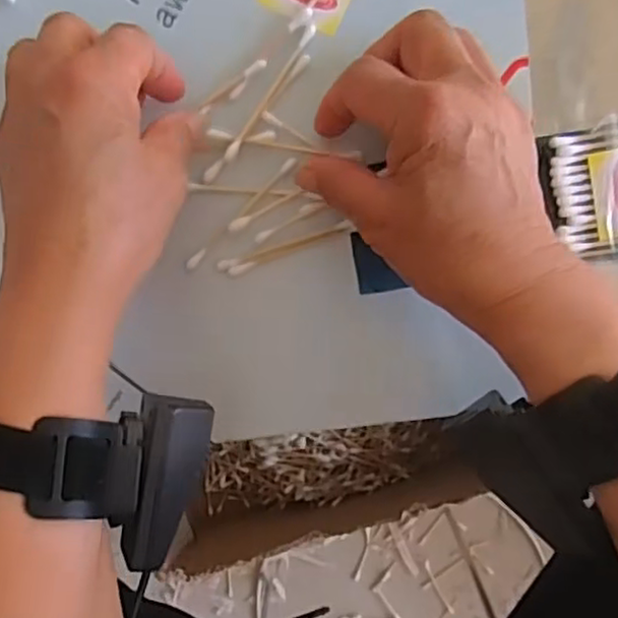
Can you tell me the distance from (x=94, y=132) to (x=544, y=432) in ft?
0.670

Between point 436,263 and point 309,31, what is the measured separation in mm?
136

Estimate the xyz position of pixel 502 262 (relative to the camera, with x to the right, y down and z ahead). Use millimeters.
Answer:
(71, -16, 261)

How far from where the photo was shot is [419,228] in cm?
26.9

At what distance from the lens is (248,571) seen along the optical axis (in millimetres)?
806

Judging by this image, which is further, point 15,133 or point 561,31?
point 561,31

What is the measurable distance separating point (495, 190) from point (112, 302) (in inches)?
5.82

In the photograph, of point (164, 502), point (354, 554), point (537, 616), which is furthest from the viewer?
point (354, 554)

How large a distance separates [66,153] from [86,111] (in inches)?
0.68

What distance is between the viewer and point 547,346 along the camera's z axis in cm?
25.4

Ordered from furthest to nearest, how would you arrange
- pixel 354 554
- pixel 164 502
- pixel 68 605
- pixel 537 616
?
1. pixel 354 554
2. pixel 537 616
3. pixel 164 502
4. pixel 68 605

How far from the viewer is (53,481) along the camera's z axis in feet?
0.751

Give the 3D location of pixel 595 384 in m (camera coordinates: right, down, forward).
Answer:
(0.100, 0.027, 0.246)

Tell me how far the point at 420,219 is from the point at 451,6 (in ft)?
0.403

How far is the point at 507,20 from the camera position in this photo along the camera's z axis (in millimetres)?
332

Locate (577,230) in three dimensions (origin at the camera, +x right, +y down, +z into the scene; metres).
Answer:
(0.124, -0.035, 0.333)

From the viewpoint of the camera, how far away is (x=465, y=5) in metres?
0.332

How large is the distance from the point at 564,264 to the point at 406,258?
0.058m

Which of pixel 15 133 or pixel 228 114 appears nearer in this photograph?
pixel 15 133

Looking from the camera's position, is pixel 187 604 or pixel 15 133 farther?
pixel 187 604

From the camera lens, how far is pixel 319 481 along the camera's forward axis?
733 mm

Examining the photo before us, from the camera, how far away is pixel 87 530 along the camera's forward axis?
0.786ft

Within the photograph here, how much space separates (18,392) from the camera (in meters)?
0.237
